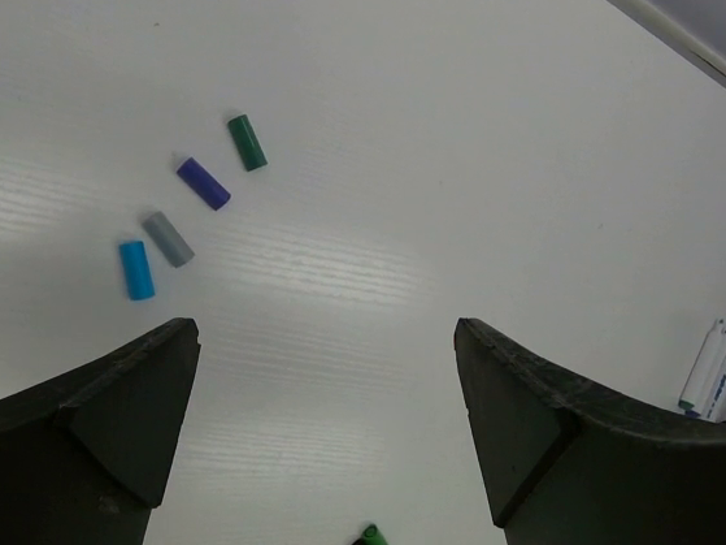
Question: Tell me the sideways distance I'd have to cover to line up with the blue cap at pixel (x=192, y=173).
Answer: left: 7.5 cm

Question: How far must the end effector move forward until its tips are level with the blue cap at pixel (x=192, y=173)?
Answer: about 13.1 cm

